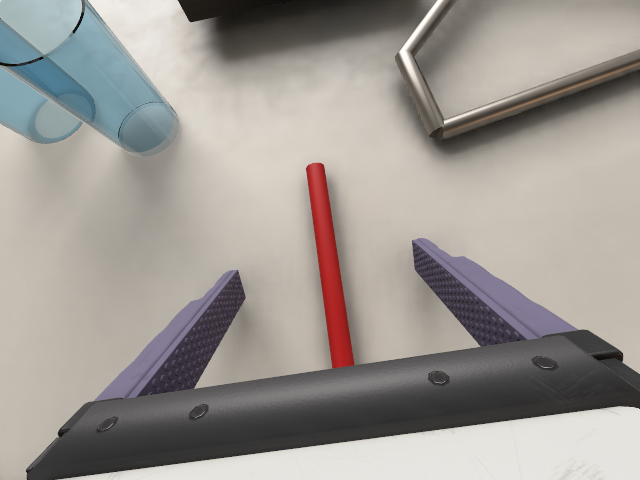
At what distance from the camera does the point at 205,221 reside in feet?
0.79

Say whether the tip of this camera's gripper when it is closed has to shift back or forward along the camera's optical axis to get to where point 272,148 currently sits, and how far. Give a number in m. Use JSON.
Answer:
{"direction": "forward", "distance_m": 0.044}

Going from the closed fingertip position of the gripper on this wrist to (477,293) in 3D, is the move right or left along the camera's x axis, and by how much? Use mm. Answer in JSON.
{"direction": "right", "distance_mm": 62}

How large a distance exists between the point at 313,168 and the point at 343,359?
0.14 metres

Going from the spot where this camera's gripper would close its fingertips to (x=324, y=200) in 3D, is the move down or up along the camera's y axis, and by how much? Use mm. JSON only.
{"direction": "up", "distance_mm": 53}

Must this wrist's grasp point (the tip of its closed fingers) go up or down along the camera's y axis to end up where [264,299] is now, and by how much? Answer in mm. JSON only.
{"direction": "down", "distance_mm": 24}

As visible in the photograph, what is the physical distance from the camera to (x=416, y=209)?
223mm

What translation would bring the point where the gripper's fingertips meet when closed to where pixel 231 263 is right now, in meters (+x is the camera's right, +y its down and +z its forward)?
(-0.077, -0.003, 0.020)

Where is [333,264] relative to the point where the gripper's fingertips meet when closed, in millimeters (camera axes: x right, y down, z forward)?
(5, -4, -3)

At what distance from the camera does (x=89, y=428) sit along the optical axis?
0.229 feet

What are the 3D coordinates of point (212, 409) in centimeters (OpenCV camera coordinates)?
(-2.6, 4.2, 6.8)

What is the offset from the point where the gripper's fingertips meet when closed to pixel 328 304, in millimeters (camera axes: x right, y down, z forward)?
(1, 24, -10)

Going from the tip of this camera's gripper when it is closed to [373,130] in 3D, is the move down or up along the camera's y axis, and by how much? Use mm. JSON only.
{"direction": "up", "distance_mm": 119}

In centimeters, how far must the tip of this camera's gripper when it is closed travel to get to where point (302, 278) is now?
2.3

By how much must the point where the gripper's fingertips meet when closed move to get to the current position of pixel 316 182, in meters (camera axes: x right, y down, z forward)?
(-0.007, -0.068, 0.014)

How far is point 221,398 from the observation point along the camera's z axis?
0.07m

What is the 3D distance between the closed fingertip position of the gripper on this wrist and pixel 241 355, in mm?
90

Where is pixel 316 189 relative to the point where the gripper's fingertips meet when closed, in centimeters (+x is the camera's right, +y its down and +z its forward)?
(-0.7, -6.2, 1.2)
